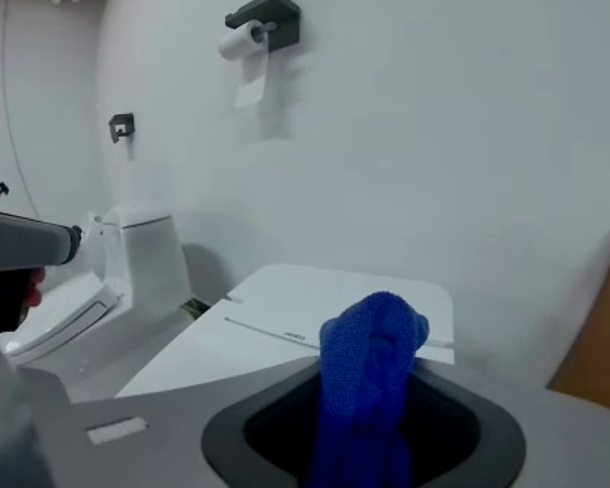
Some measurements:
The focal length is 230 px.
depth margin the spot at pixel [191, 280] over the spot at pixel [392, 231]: 0.721 m
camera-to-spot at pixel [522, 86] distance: 0.229 m
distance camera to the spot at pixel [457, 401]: 0.052 m
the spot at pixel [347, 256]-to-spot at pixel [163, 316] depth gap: 0.167 m
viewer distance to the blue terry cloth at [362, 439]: 0.070 m
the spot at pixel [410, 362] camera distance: 0.075 m
